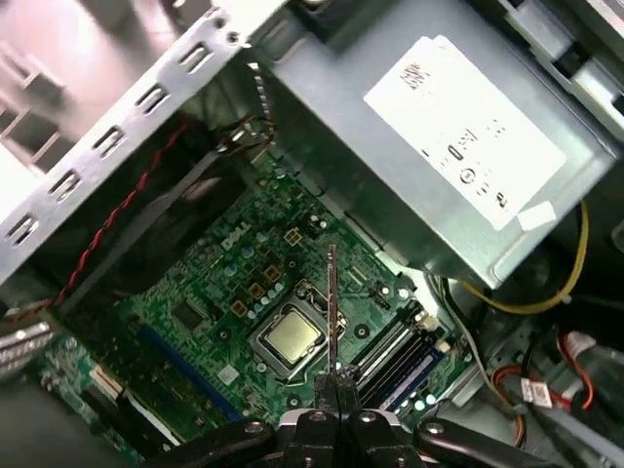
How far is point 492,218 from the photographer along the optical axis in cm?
16.0

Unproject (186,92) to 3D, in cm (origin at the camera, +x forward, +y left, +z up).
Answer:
(14.2, 4.6, 5.4)

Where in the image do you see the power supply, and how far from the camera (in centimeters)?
(444, 146), 15.9 centimeters

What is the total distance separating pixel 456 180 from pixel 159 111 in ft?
0.39

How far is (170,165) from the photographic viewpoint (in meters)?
0.15

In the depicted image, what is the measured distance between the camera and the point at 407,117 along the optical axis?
0.520ft

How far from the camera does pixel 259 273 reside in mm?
299

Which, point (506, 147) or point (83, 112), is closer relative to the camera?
point (506, 147)

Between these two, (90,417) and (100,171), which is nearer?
(100,171)

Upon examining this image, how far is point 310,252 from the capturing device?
30.0cm

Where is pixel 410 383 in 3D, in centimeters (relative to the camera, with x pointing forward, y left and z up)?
(28.8, -7.5, -10.8)

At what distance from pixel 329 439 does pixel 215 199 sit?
0.563 ft

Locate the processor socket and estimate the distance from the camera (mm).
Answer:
[293, 337], 293 mm

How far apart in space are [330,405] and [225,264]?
19.1cm

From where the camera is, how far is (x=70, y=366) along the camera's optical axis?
293 mm

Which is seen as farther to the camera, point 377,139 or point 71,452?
point 71,452

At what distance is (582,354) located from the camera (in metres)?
0.26

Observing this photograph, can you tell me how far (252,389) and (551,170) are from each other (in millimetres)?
247

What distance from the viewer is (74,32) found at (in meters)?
0.30
